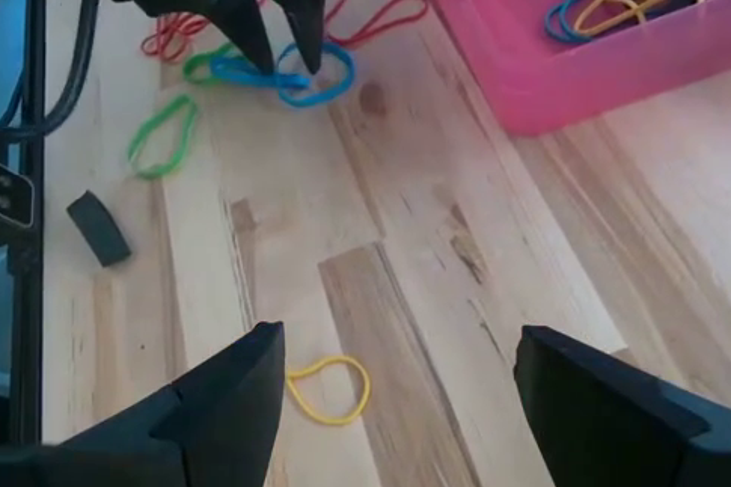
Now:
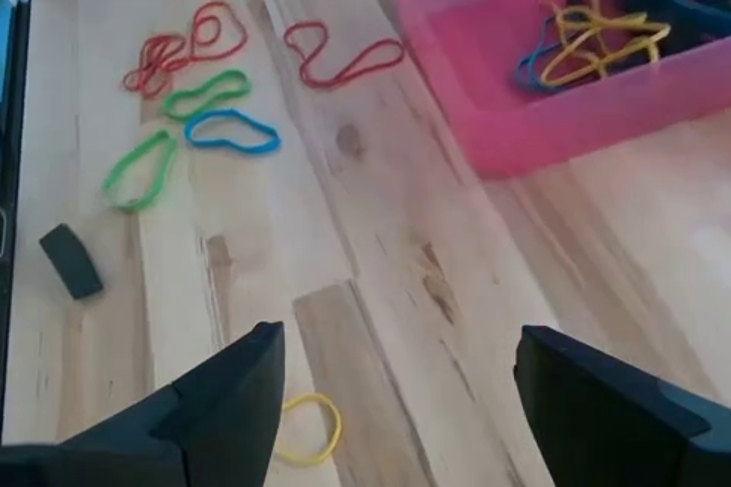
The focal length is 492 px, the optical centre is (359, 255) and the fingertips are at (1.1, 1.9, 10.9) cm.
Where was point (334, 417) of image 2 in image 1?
[362, 379]
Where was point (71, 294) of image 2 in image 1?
[100, 261]
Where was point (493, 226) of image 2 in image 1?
[523, 184]
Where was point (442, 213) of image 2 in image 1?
[469, 171]
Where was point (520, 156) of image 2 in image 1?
[551, 110]
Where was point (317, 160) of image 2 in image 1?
[340, 121]
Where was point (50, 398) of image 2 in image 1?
[85, 363]
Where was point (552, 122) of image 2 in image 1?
[586, 74]
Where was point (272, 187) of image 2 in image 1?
[294, 149]
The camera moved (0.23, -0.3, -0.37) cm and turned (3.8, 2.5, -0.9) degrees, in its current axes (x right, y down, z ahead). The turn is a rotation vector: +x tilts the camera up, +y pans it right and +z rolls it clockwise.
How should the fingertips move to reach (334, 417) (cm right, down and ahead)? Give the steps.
Same point in image 1: (362, 379)
Lens distortion: small
With the camera's turn undone = (362, 379) rotated by (-3.8, -2.5, 0.9) degrees = (338, 414)
Shift in x = 338 - 334 = 4 px, too small to triangulate
Estimated depth: about 25.1 cm
Right of the camera = (x - centre x) * depth / focal length = (334 - 359) * 25.1 / 492 = -1.3 cm
Down from the camera = (y - centre y) * depth / focal length = (417 - 255) * 25.1 / 492 = 8.3 cm
From the fingertips = (right, down, depth) - fingertips = (-1.3, 8.3, 25.1) - (1.1, 1.9, 10.9) = (-2.4, 6.4, 14.2) cm
Between the fingers? no
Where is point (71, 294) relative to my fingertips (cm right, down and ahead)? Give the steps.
Same point in image 1: (100, 261)
Lens distortion: small
With the camera's turn undone = (100, 261) rotated by (-3.8, -2.5, 0.9) degrees = (71, 290)
Shift in y = 290 - 294 = -4 px, too small to triangulate
Estimated depth: about 30.2 cm
Right of the camera = (x - centre x) * depth / focal length = (71 - 359) * 30.2 / 492 = -17.7 cm
Down from the camera = (y - centre y) * depth / focal length = (294 - 255) * 30.2 / 492 = 2.4 cm
From the fingertips = (right, down, depth) - fingertips = (-17.7, 2.4, 30.2) - (1.1, 1.9, 10.9) = (-18.8, 0.5, 19.3) cm
Between the fingers? no
